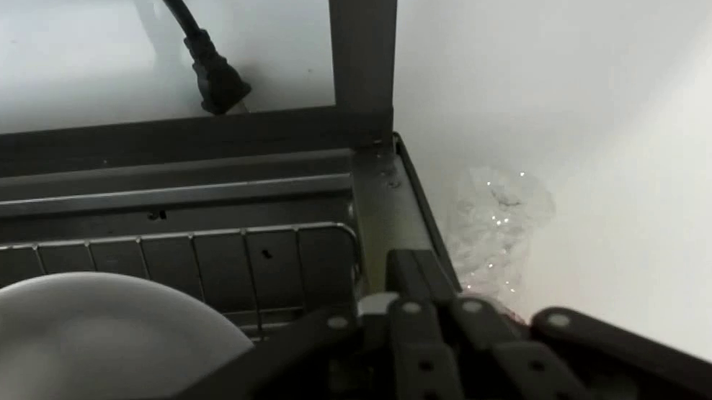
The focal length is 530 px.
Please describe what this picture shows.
The picture is a close view from above a dark gripper, showing an open toaster oven with a wire rack and a smooth, rounded pale object in front of it, all against a white surface.
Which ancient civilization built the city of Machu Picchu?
Machu Picchu was built by the Inca civilization.
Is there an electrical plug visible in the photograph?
Yes, a black electrical plug on a cord is visible.
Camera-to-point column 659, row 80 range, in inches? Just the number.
12.3
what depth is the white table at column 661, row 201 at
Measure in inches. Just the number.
13.5
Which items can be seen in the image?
The visible items are a toaster oven with a wire rack, a black electrical plug, a rounded pale object, a crumpled clear plastic item, and a dark gripper.
